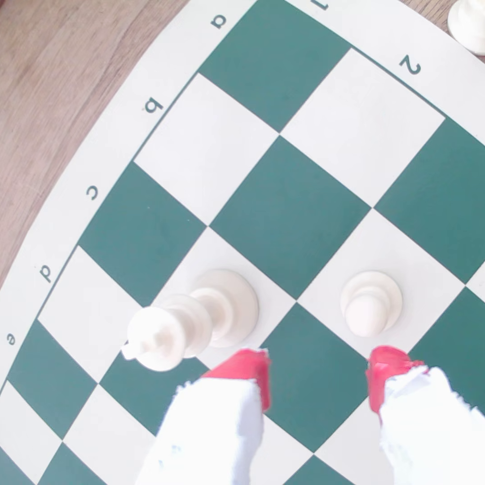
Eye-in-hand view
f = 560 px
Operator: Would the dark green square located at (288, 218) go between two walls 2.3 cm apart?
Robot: No
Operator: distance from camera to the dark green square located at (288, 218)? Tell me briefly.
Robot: The depth of the dark green square located at (288, 218) is 17.3 cm.
